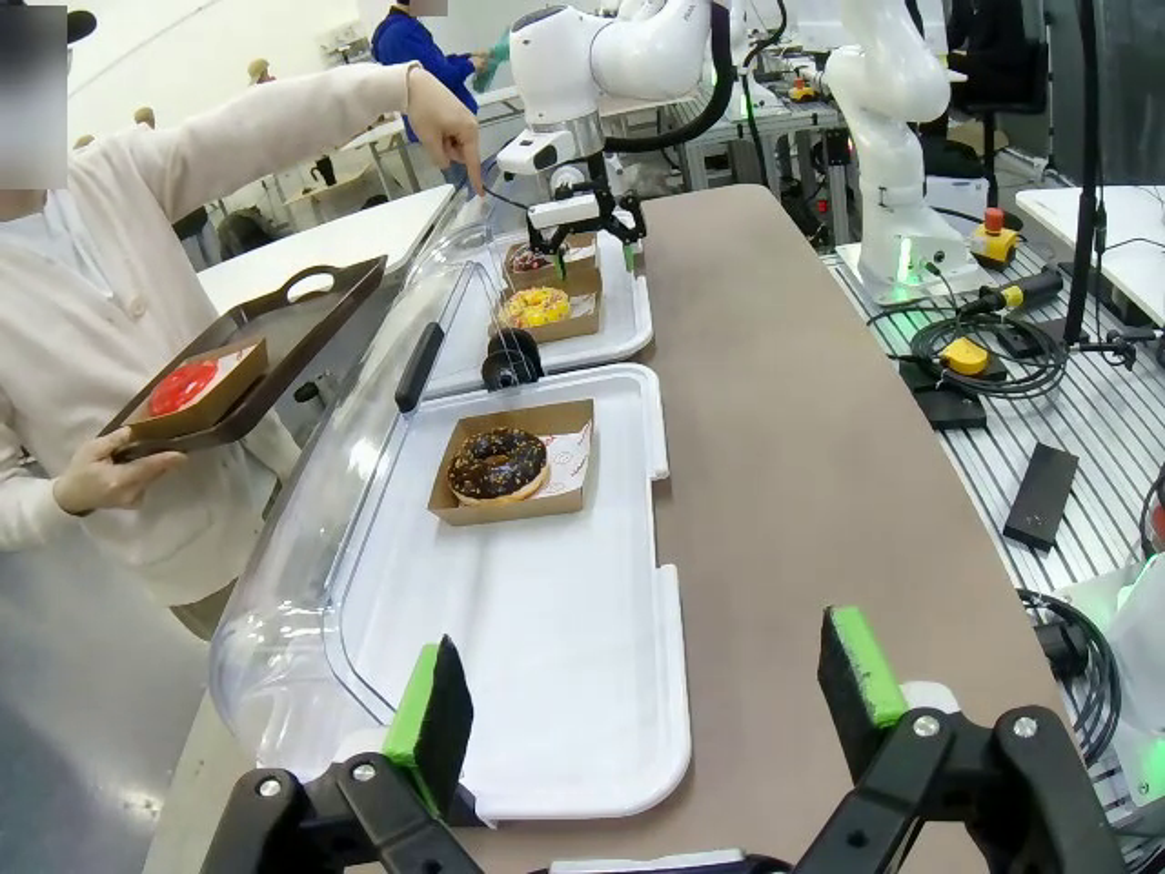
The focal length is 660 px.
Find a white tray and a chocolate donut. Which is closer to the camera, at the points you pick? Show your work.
White tray: at (556, 609), depth ~ 48.3 cm
Chocolate donut: at (499, 465), depth ~ 58.8 cm
Depths: 48.3 < 58.8
Closer to the camera: white tray
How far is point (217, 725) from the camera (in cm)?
148.9
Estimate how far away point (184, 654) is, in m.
1.757
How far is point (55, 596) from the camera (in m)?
2.143
